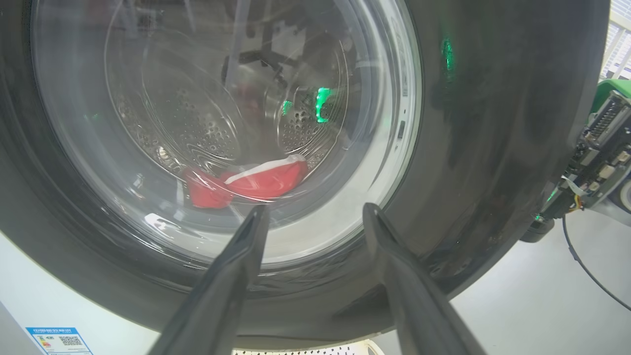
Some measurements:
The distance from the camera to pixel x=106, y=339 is 34.2 cm.
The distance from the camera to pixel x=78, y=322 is 31.6 cm.
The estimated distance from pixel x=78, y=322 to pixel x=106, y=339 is 5.2 cm.
